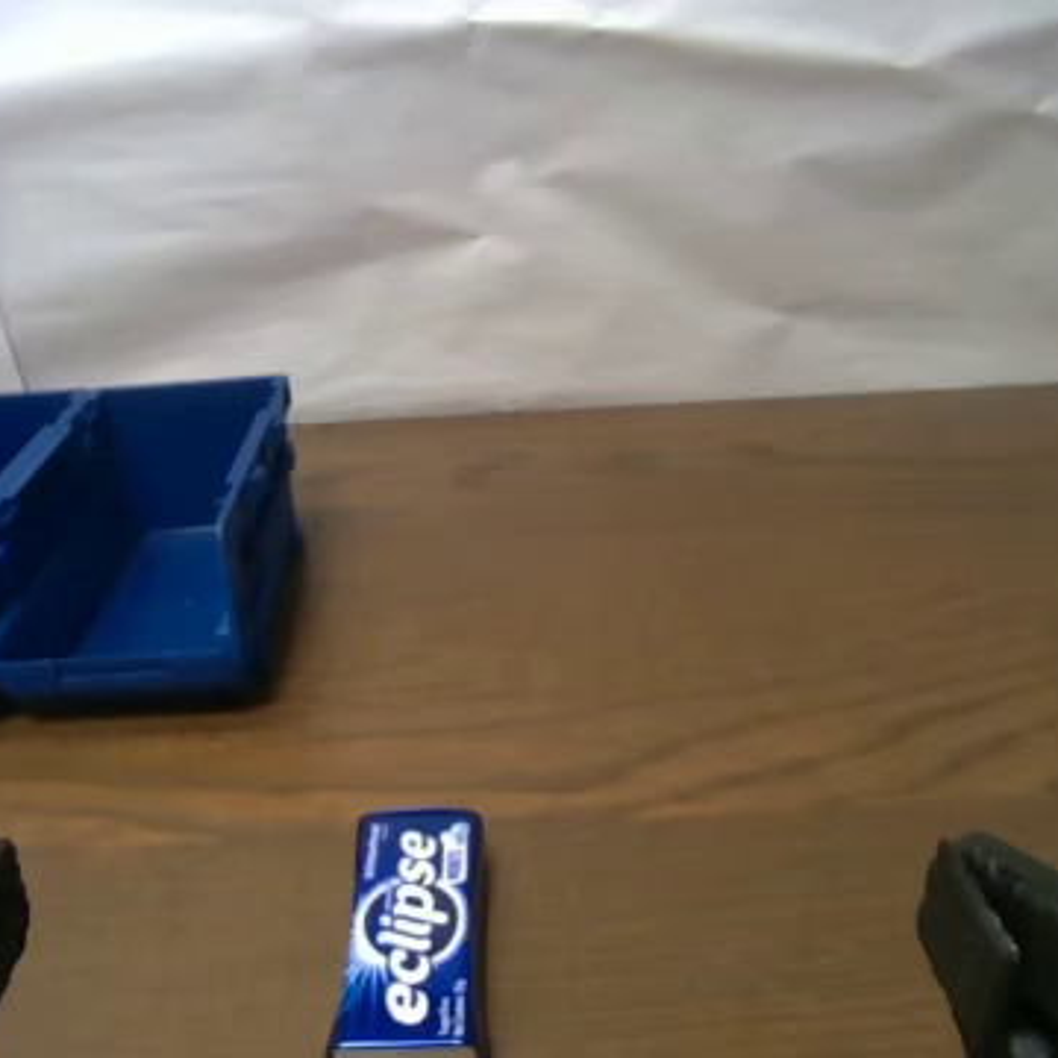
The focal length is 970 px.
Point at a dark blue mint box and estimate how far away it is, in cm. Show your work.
Position in the image: (415, 927)
Opposite edges: (352, 933), (481, 931)
Apparent size = √((481 − 352)² + (933 − 931)²) = 129 px
Real size ≈ 3.5 cm
Depth = focal length × real size ÷ apparent size = 970 × 3.5 ÷ 129 = 26.3 cm
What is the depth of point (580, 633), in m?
0.417
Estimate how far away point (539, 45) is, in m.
0.515
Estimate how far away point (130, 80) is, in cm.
51.5
